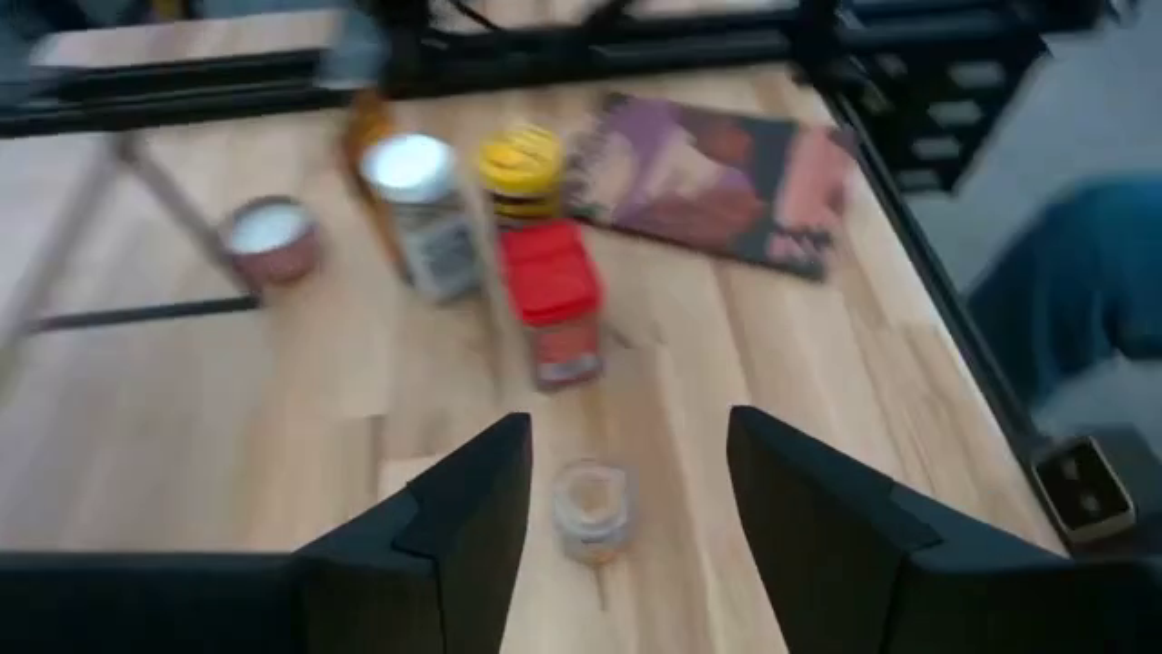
How long is the small saffron jar near <551, 275> at its longest point in centimeters? Answer in JSON.
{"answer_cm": 9.4}

Can you estimate how wide the small saffron jar near <551, 275> actually is in centimeters? Answer in JSON.
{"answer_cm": 4.5}

Width across the yellow-topped jar near <521, 153>, please. (Unit: centimeters) Answer in JSON.
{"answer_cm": 4.6}

